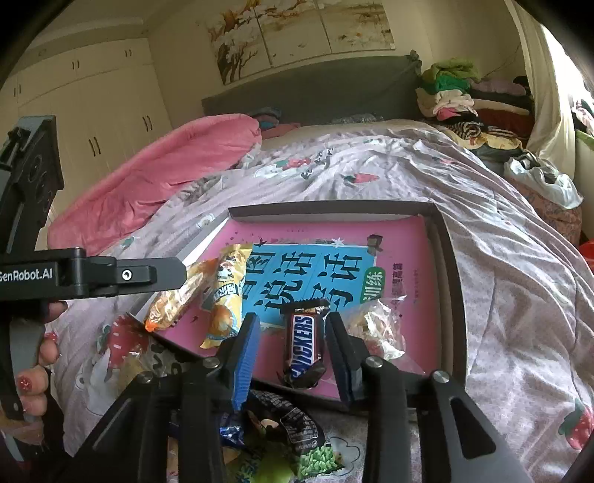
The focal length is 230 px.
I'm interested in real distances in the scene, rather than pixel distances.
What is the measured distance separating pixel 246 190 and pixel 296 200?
14.2 centimetres

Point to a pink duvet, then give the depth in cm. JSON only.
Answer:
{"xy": [160, 178], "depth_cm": 63.1}

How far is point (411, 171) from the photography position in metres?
0.418

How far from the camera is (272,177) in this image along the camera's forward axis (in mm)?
525

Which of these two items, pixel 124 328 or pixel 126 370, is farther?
pixel 124 328

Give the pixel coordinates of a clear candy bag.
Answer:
[379, 327]

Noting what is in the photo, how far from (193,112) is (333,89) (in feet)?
5.522

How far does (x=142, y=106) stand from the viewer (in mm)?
1818

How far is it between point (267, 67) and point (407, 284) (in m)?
2.451

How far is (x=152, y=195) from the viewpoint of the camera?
0.602 meters

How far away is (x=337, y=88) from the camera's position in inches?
60.33

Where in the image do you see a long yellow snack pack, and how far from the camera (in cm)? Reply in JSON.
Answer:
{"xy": [227, 297], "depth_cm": 18.7}

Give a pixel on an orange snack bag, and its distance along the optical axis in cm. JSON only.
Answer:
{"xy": [171, 308], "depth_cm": 18.9}

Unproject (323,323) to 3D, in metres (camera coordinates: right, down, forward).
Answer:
(0.021, 0.048, 0.166)

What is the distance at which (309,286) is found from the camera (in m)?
0.214

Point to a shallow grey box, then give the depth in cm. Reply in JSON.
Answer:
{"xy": [451, 260], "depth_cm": 16.0}

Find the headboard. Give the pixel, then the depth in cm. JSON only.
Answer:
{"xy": [384, 87], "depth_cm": 138.3}

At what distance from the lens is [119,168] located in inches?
24.51

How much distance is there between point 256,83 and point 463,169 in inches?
85.50

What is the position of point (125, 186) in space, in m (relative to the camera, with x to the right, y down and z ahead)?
(-0.577, -0.249, 0.590)

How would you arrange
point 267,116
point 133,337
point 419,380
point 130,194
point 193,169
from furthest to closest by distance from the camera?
point 267,116
point 193,169
point 130,194
point 133,337
point 419,380

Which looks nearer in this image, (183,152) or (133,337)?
(133,337)

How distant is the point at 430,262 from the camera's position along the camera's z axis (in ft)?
0.626
